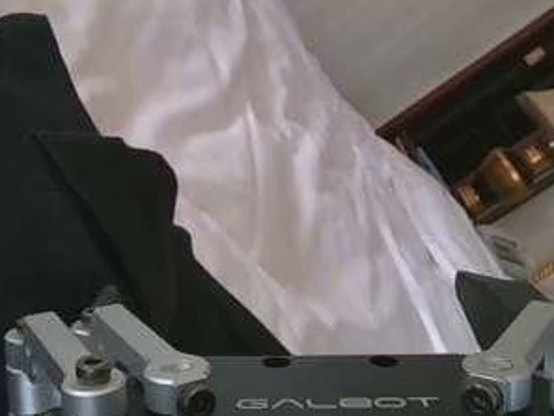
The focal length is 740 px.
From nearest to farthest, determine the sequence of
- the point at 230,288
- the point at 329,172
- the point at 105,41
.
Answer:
the point at 230,288 < the point at 105,41 < the point at 329,172

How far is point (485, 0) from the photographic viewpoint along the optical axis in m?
3.657

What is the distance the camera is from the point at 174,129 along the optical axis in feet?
1.837

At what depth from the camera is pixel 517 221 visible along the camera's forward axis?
9.417ft

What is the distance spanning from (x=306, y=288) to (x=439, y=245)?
0.849 m

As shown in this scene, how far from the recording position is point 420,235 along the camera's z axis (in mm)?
1415

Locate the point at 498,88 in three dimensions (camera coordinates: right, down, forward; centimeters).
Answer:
(114.7, -61.8, 376.4)

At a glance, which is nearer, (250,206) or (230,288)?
(230,288)

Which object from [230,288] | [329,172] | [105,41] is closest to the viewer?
[230,288]

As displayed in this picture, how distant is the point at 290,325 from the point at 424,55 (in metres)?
3.492

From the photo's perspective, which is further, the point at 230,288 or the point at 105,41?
the point at 105,41

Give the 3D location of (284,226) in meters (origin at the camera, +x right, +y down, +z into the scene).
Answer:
(0.006, 0.015, 0.632)

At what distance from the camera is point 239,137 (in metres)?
0.658

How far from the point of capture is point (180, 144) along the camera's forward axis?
1.805ft

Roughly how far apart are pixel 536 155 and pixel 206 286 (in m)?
2.529

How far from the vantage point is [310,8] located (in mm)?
3612

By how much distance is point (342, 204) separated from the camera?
0.875 metres

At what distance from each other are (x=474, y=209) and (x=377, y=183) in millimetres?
1532

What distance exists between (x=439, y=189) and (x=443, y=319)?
2.482 feet

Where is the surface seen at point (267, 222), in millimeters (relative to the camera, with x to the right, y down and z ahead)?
(-8, 11, 588)

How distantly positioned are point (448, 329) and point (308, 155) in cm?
31.9

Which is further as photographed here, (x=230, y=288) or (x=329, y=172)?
(x=329, y=172)

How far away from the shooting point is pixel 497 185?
8.950ft
